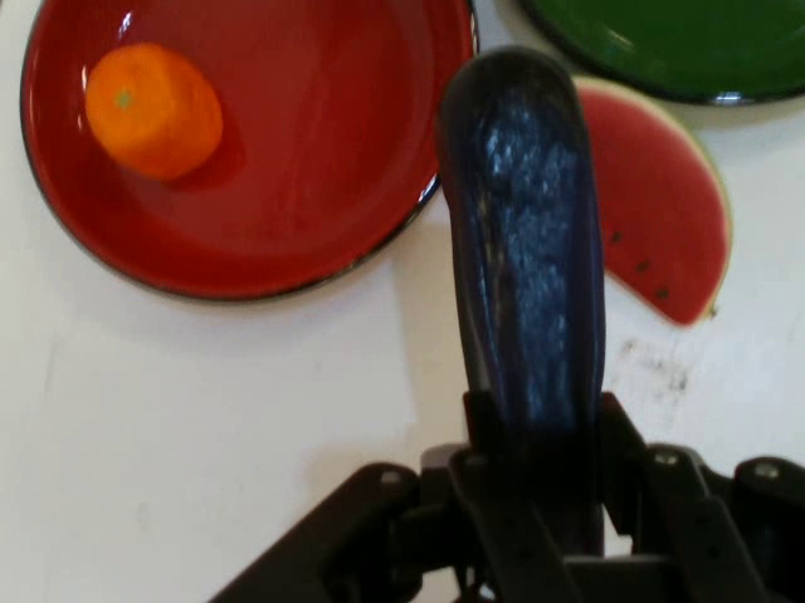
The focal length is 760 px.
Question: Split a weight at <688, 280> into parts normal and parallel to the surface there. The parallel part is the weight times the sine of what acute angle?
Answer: about 39°

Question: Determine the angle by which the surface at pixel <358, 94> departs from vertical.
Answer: about 89°

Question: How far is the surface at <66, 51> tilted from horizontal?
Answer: about 65°

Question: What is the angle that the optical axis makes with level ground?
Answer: about 77°

